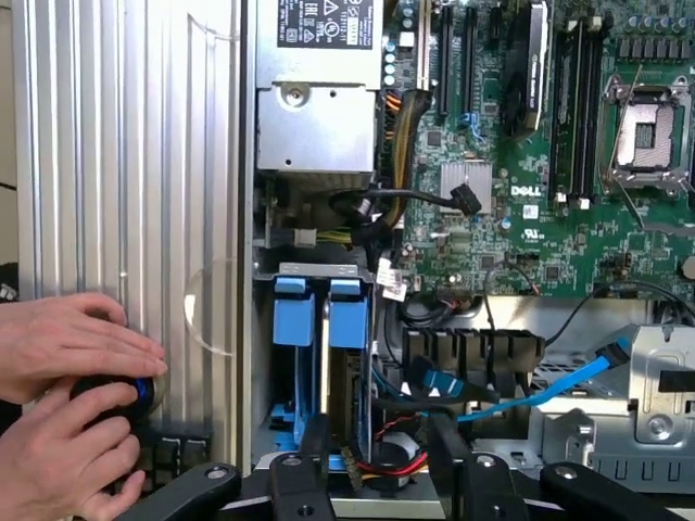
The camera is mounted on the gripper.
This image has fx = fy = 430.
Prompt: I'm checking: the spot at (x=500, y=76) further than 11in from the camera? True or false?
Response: true

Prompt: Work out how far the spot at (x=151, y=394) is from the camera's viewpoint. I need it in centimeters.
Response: 39.6cm

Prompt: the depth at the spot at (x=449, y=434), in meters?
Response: 0.114m

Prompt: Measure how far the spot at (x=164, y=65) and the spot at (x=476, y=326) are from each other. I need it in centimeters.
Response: 38.4cm

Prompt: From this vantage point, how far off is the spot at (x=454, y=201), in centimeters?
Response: 30.8cm

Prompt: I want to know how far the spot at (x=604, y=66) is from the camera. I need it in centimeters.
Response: 37.1cm

